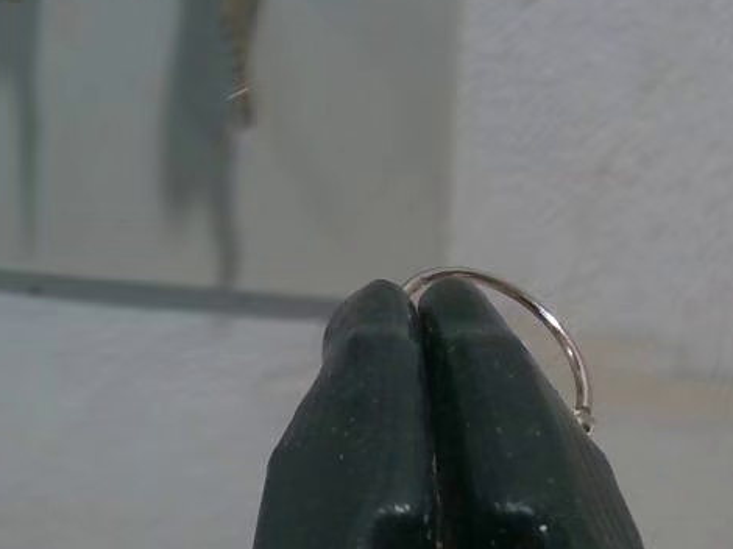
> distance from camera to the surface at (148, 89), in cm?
Approximately 19.4 centimetres.
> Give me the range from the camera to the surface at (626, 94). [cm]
The depth is 17.7 centimetres.
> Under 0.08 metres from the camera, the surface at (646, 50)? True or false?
false
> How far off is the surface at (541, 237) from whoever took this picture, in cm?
19.7 centimetres from the camera.
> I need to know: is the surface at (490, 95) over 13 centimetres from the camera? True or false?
true
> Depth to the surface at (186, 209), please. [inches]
Somewhere near 8.2 inches.
